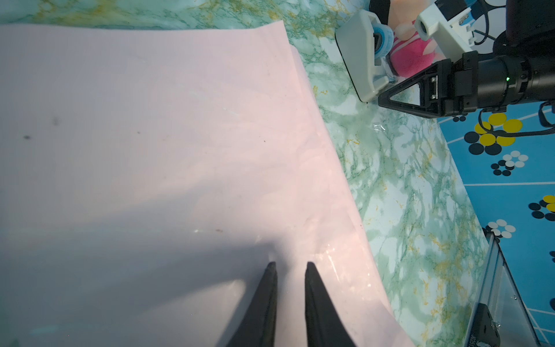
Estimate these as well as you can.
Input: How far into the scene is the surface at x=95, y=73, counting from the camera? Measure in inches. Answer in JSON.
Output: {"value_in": 3.5}
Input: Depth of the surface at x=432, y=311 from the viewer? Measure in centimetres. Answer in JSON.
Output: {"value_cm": 28.2}
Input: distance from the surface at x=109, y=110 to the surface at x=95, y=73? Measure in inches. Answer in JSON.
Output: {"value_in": 0.7}
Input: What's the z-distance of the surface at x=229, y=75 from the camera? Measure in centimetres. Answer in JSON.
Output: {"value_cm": 11.1}
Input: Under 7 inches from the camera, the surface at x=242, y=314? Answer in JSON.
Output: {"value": true}
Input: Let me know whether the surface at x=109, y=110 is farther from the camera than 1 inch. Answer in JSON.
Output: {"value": true}
